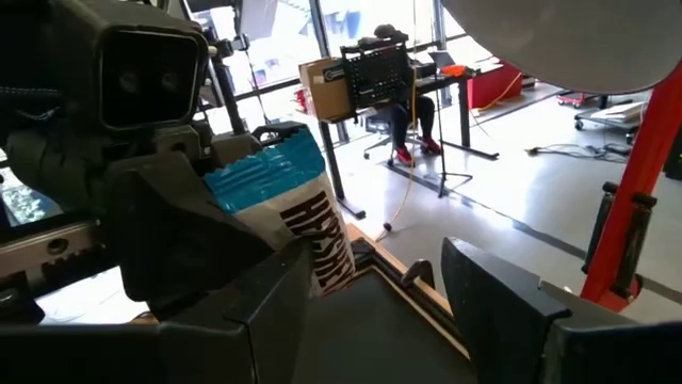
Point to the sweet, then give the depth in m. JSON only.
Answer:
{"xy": [285, 197], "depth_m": 0.104}

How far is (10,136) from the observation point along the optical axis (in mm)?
177

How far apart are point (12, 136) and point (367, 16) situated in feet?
12.73

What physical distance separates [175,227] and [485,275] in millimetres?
109

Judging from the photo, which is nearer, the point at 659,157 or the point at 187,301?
the point at 187,301

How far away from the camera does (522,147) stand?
3.24m

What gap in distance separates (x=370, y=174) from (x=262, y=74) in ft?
4.99

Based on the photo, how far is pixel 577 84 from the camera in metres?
0.18

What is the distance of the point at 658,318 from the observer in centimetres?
142.5

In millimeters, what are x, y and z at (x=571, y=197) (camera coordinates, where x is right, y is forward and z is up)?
(1542, 2364, -38)

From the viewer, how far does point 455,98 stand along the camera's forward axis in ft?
12.44

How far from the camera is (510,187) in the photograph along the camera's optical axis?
267.0 cm

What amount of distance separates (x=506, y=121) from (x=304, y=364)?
4038mm

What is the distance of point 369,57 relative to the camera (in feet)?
7.70

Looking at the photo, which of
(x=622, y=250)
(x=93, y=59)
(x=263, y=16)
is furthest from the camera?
(x=263, y=16)

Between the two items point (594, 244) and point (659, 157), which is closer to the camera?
point (659, 157)

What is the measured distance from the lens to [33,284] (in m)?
0.12

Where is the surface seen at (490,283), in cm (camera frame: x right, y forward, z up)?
(3.2, 7.6, -2.0)
